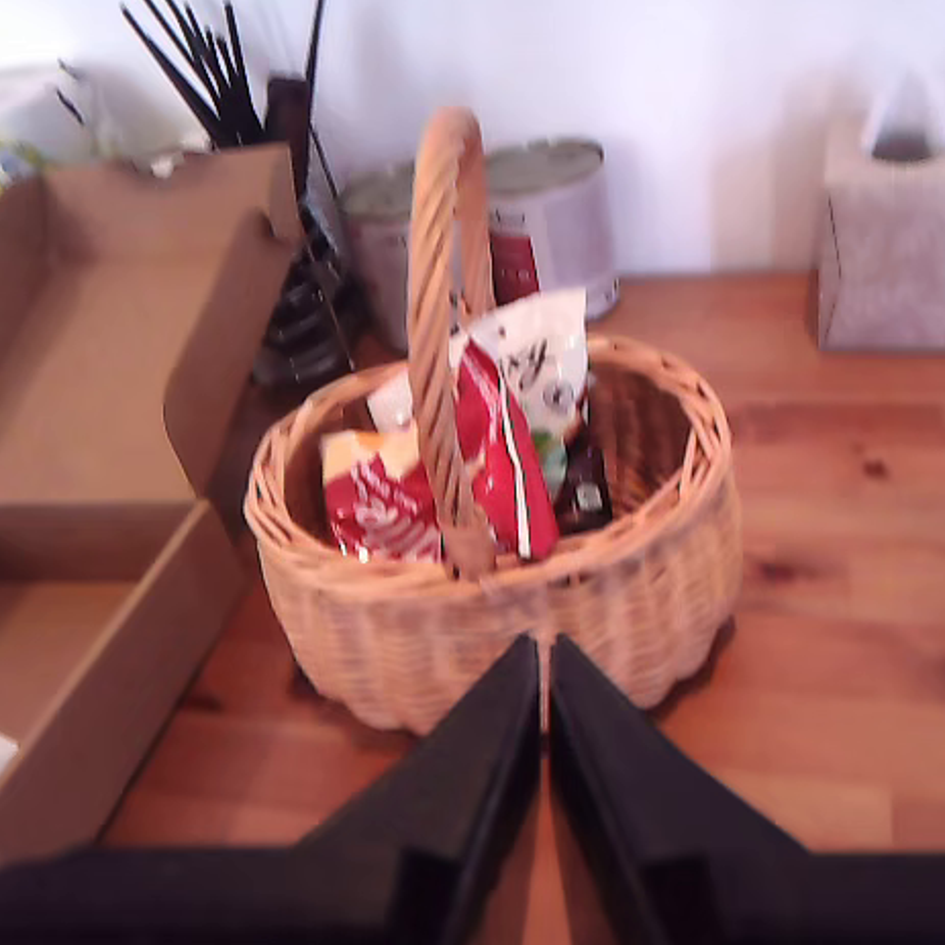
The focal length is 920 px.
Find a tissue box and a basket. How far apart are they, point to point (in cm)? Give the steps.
Tissue box: at (907, 221), depth: about 55.3 cm
Basket: at (476, 590), depth: about 33.4 cm
Offset across the image: about 31.1 cm
Depth offset = 55.3 - 33.4 = 21.9 cm
Straight-line distance = sqrt(offset across the image^2 + depth offset^2) = sqrt(31.1^2 + 21.9^2) = 38.0 cm
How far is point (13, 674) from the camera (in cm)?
51.5
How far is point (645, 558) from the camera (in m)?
0.347
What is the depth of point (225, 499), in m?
0.616
